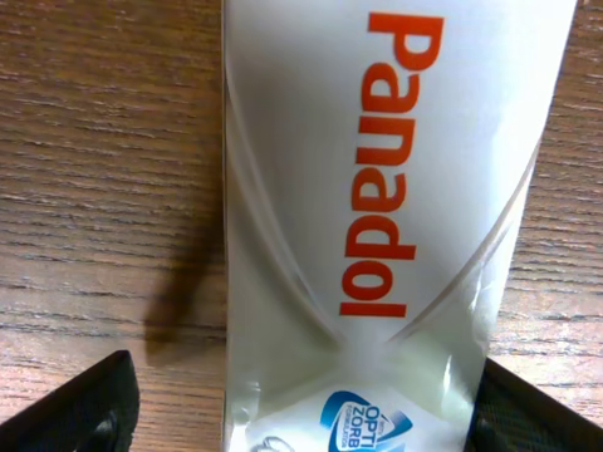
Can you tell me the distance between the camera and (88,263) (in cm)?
9.8

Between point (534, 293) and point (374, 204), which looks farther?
point (534, 293)

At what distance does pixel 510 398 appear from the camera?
0.071m

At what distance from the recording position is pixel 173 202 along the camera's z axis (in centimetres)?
9.5

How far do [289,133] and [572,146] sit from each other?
73 millimetres

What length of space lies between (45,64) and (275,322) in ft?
0.236

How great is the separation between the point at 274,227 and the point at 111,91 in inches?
2.00

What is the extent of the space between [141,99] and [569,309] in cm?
11.9

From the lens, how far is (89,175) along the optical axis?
3.64 inches

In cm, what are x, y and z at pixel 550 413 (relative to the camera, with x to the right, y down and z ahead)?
(3.9, 3.0, 6.4)

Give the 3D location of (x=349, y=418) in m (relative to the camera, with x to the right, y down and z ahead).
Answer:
(0.009, 0.038, 0.079)

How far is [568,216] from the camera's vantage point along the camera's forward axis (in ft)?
0.331

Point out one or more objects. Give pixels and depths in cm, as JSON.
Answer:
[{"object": "white Panadol box", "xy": [372, 215], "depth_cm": 6.7}]

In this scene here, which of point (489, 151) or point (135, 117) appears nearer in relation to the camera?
point (489, 151)

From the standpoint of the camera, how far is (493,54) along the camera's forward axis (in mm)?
61

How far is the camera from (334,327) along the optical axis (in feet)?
0.239

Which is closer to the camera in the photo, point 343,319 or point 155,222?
point 343,319

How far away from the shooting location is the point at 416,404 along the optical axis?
80 millimetres
